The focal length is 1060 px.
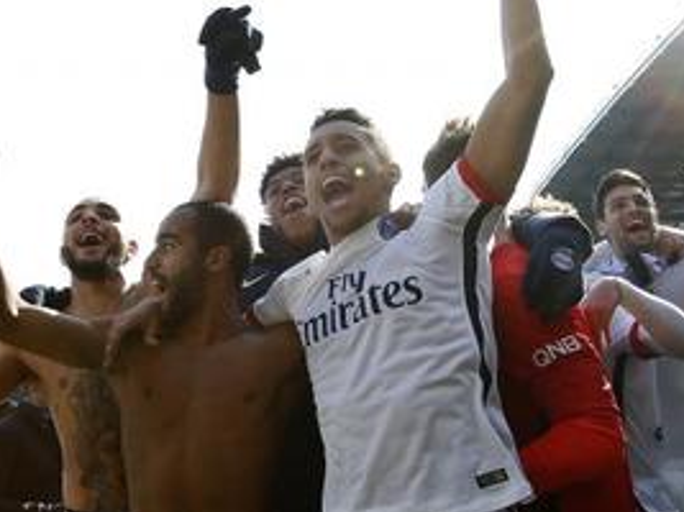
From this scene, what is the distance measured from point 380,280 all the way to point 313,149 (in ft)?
1.63

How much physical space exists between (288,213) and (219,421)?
1.35 metres

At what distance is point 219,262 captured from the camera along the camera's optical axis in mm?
3214

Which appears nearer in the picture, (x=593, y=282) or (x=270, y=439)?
(x=270, y=439)

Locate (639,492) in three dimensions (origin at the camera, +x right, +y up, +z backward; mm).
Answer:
(1087, -888, -4139)

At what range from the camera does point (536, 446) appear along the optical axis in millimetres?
2874

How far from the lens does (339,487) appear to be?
2.75 metres

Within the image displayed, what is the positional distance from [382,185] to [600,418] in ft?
2.88

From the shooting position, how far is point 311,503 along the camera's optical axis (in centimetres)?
311

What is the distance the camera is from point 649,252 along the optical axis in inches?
205

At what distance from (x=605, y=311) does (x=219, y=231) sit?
144 centimetres

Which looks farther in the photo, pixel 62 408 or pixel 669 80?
pixel 669 80

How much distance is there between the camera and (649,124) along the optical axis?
38.7 meters

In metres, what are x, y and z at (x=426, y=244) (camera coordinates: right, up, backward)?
(0.21, 0.03, -2.87)

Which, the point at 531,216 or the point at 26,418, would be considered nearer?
the point at 531,216

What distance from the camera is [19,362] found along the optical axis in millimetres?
3996

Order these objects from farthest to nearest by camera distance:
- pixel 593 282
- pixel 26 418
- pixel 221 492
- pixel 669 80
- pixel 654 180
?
pixel 654 180
pixel 669 80
pixel 26 418
pixel 593 282
pixel 221 492

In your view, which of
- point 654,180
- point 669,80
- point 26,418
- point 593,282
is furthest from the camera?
point 654,180

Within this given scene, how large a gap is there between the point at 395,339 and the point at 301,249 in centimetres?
142

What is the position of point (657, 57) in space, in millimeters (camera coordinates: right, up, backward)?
(9247, 5932, -33598)

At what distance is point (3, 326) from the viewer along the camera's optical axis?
113 inches

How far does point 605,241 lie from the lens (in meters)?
5.22

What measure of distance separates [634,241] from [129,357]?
2744 millimetres
